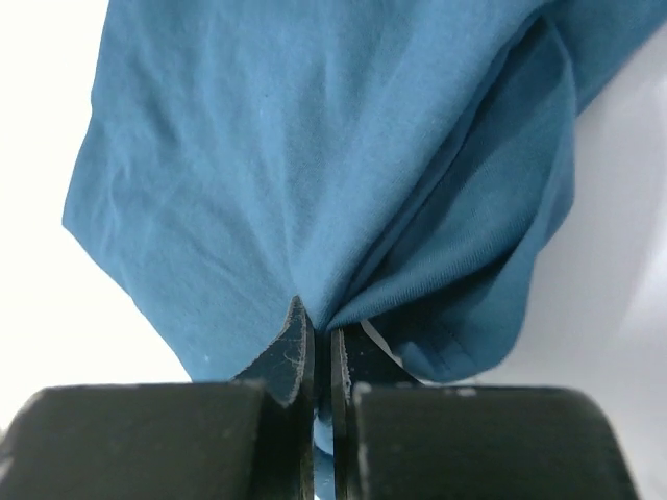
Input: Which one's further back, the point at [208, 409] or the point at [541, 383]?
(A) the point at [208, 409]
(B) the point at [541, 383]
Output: B
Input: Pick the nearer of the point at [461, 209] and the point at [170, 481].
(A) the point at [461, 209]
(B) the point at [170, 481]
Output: B
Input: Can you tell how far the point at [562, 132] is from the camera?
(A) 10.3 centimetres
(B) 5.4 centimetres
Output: A
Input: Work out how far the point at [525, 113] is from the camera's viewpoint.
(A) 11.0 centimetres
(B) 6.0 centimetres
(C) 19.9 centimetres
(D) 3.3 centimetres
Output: A
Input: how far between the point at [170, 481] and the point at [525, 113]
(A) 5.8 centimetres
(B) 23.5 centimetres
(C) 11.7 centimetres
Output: C
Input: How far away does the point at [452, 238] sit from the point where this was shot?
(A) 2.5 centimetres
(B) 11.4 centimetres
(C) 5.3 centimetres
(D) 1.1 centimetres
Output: B
